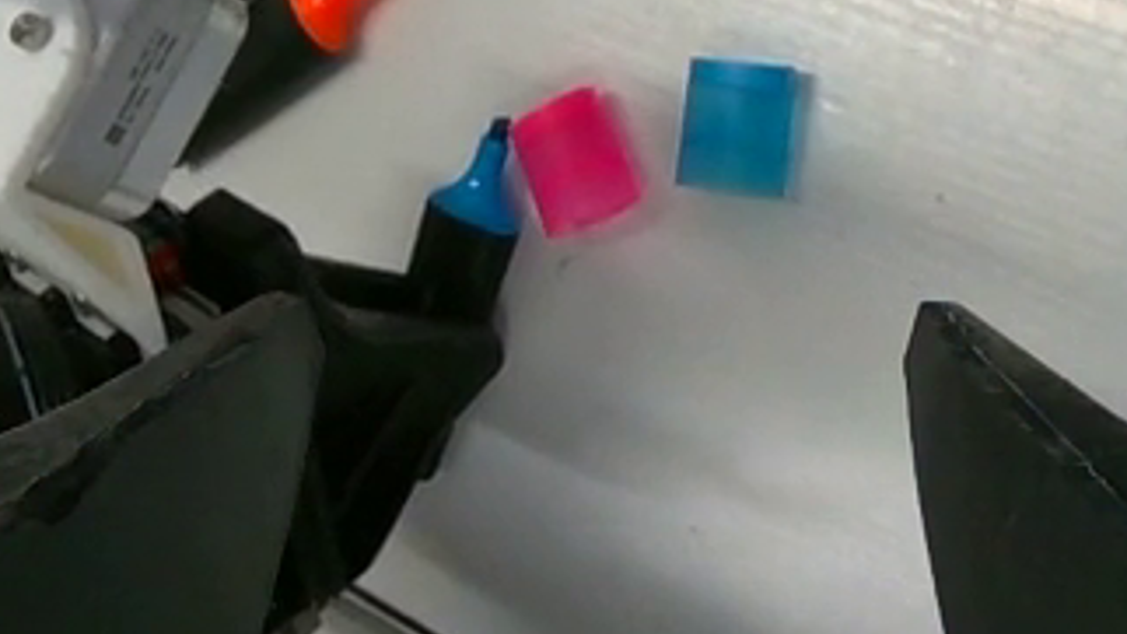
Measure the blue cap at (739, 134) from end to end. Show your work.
Actual size ≈ 3.0 cm
Edge pixels: (732, 194), (749, 65)
Size in pixels = √((749 − 732)² + (194 − 65)²) = 130 px
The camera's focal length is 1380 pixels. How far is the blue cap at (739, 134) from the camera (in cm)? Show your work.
Depth = focal length × actual size / size in pixels = 1380 × 3.0 / 130 = 31.8 cm
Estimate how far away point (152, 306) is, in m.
0.238
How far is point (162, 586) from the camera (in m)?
0.106
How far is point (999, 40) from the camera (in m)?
0.297
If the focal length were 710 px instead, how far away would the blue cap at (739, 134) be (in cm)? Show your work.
Depth = focal length × actual size / size in pixels = 710 × 3.0 / 130 = 16.4 cm
